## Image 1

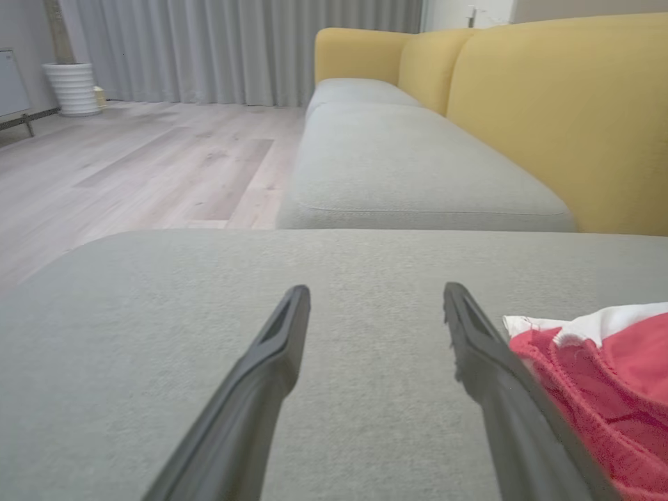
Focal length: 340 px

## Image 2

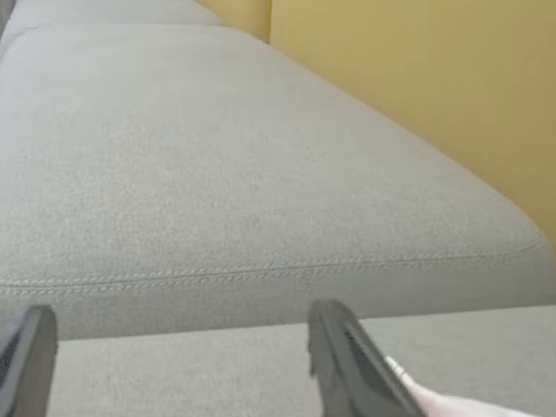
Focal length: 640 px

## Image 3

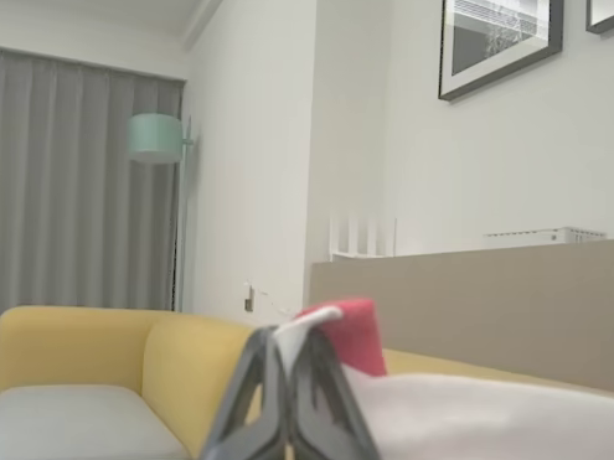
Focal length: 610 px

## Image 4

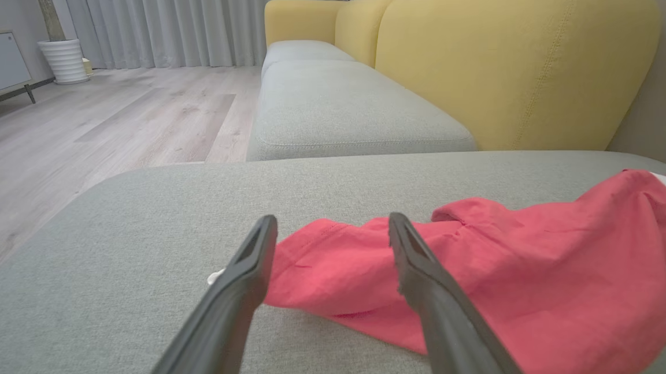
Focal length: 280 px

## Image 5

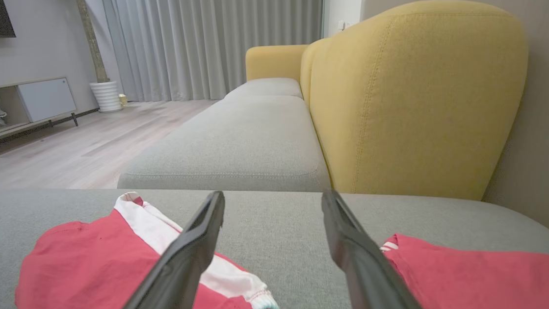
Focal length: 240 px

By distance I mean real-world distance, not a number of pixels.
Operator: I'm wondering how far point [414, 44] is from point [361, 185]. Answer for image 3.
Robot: 47 cm or so.
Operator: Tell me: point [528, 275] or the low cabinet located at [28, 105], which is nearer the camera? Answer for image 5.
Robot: The nearer one is point [528, 275].
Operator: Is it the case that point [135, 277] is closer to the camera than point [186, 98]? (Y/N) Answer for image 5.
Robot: Y.
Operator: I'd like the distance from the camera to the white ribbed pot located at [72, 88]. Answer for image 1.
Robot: 277 cm from the camera.
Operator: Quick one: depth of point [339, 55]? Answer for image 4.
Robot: Roughly 182 cm from the viewpoint.
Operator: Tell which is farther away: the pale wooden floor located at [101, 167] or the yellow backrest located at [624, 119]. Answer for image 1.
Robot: I'd go with the pale wooden floor.
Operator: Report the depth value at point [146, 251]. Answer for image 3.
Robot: 370 cm from the camera.
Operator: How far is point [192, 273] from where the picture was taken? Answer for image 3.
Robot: Depth: 320 cm.
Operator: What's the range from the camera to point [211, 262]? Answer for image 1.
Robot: Around 35 cm.
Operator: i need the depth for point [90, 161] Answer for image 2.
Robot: Point [90, 161] sits about 60 cm away.
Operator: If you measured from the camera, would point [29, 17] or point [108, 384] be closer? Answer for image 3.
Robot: Point [108, 384] is closer to the camera.
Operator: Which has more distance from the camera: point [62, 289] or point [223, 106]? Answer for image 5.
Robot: Point [223, 106] is further away.
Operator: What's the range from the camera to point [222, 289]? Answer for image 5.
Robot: Somewhere near 17 cm.
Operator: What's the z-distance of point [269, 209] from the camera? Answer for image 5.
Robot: I'd say 36 cm.
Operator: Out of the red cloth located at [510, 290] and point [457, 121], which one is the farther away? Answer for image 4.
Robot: Looks like point [457, 121].
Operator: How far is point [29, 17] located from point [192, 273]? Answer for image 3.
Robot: Around 178 cm, point to point.
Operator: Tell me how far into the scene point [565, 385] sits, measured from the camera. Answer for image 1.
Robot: Maybe 16 cm.
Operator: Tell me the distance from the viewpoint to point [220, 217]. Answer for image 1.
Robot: Maybe 131 cm.
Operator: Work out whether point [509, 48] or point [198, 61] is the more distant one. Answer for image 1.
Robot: Point [198, 61], by depth.
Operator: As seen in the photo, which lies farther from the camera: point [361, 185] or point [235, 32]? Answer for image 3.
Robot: It would be point [235, 32].
